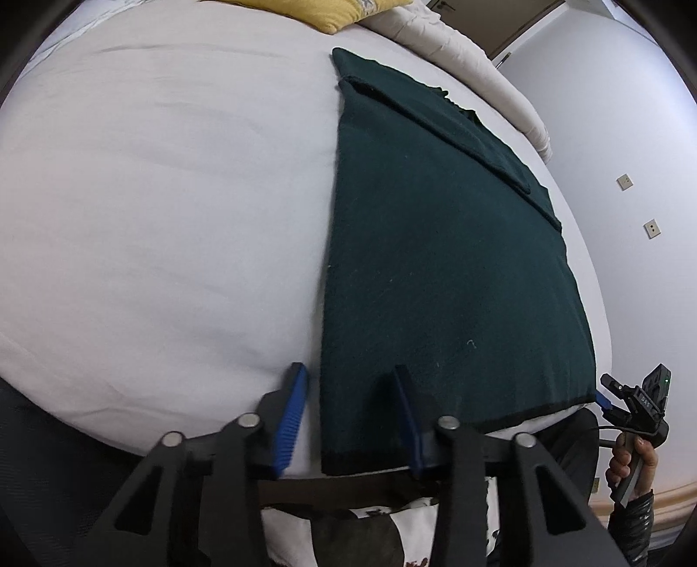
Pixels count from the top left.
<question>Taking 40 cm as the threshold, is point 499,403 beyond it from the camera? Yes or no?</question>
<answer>no</answer>
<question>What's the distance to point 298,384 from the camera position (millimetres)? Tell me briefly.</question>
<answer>From where the picture was taken, point 298,384 is about 101 mm away.</answer>
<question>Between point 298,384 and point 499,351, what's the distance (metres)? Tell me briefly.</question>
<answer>In the real scene, point 298,384 and point 499,351 are separated by 0.155 m, point to point.</answer>
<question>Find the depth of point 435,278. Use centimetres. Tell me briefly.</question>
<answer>Along the camera's viewing axis, point 435,278 is 17.2 cm out.</answer>
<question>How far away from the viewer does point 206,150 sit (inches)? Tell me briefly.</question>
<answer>Along the camera's viewing axis, point 206,150 is 5.1 in out.</answer>
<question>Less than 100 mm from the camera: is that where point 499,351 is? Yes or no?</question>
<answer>no</answer>
